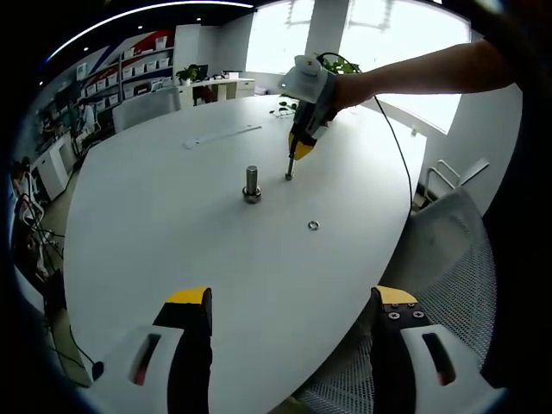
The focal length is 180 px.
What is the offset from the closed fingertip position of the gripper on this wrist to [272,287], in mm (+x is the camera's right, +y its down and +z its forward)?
(-20, 41, 108)

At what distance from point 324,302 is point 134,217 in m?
0.364

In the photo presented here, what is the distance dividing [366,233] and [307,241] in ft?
0.390

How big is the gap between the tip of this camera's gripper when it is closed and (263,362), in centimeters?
11.9

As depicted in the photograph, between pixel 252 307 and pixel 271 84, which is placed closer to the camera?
pixel 252 307

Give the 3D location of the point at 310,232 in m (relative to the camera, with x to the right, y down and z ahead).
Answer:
(0.041, 0.035, 0.299)

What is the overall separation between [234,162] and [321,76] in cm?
29.5

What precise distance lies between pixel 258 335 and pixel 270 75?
4249 mm

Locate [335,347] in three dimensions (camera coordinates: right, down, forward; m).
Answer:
(0.061, 0.165, 0.171)

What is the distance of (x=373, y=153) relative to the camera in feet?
2.002

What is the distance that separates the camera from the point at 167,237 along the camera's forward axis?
0.250 meters

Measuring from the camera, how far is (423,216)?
0.332 meters

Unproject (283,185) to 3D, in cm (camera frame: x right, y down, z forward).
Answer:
(-0.5, -5.4, 38.2)

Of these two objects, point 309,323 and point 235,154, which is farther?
point 235,154

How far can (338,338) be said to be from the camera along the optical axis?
0.588 ft

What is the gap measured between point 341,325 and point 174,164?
498mm

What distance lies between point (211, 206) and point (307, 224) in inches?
6.86

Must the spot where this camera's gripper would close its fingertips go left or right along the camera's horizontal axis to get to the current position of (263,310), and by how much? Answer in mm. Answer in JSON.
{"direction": "left", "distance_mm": 31}

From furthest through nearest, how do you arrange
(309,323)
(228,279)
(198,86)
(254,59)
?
(254,59)
(198,86)
(228,279)
(309,323)

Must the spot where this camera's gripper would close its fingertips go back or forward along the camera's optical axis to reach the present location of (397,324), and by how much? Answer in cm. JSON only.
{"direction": "back", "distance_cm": 5.3}

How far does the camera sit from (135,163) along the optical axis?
1.308 ft

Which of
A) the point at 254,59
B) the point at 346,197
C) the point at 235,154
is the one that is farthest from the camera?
the point at 254,59

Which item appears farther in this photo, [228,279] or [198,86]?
[198,86]

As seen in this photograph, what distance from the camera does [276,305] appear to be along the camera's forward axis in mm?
205

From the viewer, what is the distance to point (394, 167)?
0.553 m

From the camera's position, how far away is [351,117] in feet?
3.386

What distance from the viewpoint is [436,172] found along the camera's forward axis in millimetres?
981
